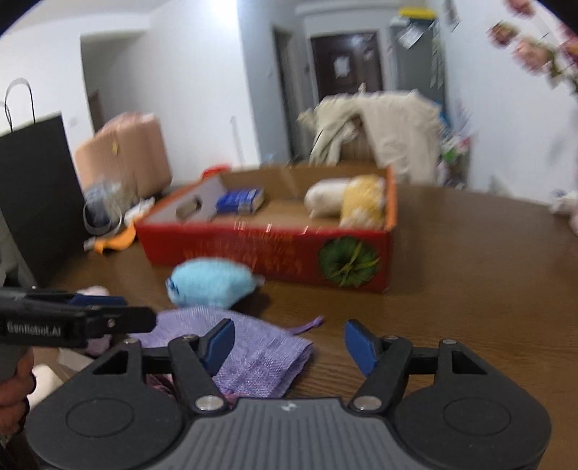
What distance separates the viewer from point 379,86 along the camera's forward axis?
353.2 cm

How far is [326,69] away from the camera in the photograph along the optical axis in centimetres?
367.4

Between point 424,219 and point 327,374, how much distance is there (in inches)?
11.56

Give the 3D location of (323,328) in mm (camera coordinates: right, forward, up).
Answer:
(29, 230, -59)

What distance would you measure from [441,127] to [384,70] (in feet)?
12.281

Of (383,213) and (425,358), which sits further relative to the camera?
(383,213)

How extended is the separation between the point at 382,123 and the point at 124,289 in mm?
987

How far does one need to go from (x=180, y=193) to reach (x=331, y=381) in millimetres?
370

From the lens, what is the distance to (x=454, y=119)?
178.4 centimetres

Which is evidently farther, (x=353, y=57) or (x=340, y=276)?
(x=353, y=57)

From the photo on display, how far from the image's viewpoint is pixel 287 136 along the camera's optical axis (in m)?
3.359

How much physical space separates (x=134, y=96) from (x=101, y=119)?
3.361 feet

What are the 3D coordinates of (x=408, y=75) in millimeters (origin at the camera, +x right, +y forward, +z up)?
(1195, 2056, 1892)

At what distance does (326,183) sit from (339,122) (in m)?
0.715

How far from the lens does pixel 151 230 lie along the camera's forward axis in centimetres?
31.4

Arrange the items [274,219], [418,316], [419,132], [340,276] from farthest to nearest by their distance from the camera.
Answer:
[419,132] → [274,219] → [340,276] → [418,316]

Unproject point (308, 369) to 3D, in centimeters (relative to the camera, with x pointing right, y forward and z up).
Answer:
(1.4, 19.7, -8.4)

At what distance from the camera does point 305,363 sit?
0.654ft

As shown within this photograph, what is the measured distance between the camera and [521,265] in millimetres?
248

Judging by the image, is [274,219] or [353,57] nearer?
[274,219]

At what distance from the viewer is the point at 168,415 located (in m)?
0.048

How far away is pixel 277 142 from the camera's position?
121.98 inches

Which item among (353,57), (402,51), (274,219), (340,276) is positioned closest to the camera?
(340,276)
